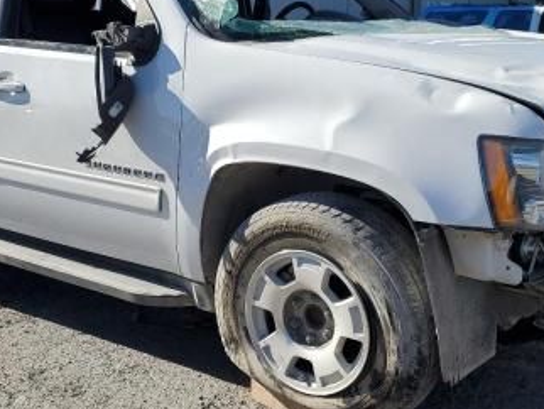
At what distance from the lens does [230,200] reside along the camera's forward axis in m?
3.42

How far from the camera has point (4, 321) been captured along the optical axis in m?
4.32

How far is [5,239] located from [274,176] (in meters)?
1.54

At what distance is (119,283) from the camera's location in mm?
3609

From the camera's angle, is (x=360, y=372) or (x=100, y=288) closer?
(x=360, y=372)

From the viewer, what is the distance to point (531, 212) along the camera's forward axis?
9.00ft

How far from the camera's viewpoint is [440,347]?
2.94m

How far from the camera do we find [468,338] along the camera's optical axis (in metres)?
3.03

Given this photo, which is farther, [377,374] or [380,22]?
[380,22]

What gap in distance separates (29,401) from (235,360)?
0.83m

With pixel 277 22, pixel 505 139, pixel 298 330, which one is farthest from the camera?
pixel 277 22

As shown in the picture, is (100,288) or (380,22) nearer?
(100,288)

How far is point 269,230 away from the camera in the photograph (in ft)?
10.4

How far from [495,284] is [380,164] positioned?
24.2 inches

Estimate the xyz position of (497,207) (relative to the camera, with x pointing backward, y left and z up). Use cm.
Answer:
(-274, -70, -1)

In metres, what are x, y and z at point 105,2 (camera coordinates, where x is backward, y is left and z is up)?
(-4.03, 0.78, 0.94)

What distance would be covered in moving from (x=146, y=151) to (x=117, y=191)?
231 mm

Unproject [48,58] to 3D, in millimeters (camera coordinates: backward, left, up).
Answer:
(-3705, 964, 629)

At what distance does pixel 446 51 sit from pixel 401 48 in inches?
6.8

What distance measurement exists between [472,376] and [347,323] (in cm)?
100

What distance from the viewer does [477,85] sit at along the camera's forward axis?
2.85m

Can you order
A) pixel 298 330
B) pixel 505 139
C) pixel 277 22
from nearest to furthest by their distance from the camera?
1. pixel 505 139
2. pixel 298 330
3. pixel 277 22

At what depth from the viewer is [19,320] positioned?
14.3 feet
